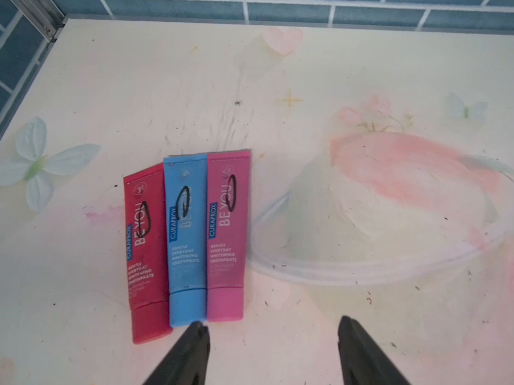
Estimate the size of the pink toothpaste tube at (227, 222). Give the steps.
Actual size ≈ 14.2 cm
Opposite edges: (227, 321), (228, 152)
Size in the image = sqrt((228 - 227)^2 + (321 - 152)^2) = 169 px
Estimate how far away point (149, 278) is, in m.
0.190
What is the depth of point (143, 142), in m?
0.263
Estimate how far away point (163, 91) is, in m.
0.288
